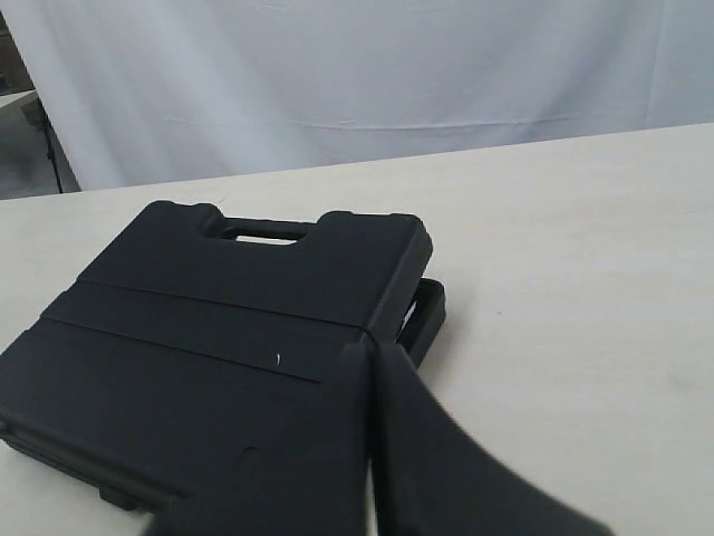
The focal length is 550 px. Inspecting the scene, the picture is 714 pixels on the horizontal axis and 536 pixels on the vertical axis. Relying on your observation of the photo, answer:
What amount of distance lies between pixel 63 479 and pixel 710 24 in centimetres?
95.7

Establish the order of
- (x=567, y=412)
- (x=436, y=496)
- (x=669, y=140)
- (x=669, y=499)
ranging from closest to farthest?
(x=436, y=496), (x=669, y=499), (x=567, y=412), (x=669, y=140)

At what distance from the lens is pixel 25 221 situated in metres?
0.79

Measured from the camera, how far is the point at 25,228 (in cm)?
76.7

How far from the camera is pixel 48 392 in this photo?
0.34 metres

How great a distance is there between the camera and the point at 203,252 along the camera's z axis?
413mm

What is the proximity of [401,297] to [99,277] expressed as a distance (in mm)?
240

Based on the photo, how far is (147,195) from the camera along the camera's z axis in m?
0.77

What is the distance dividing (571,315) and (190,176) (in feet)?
2.65

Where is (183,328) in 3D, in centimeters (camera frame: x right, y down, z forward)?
(-11.0, 5.3, 35.2)

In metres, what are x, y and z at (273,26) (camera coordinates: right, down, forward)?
(-0.133, -0.355, 0.892)

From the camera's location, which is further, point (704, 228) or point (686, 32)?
point (686, 32)

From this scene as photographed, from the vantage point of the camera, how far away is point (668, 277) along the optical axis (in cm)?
39.7

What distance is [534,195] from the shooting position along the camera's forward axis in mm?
533

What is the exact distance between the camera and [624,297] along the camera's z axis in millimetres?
389

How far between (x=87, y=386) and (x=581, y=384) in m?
0.30

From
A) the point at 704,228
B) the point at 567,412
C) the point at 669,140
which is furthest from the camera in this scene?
the point at 669,140

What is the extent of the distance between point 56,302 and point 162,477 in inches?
8.17

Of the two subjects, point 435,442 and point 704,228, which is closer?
point 435,442

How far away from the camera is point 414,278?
358 mm

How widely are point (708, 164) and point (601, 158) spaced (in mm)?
94

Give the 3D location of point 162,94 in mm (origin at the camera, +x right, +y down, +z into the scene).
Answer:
(-334, -262, 954)

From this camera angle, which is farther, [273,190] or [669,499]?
[273,190]
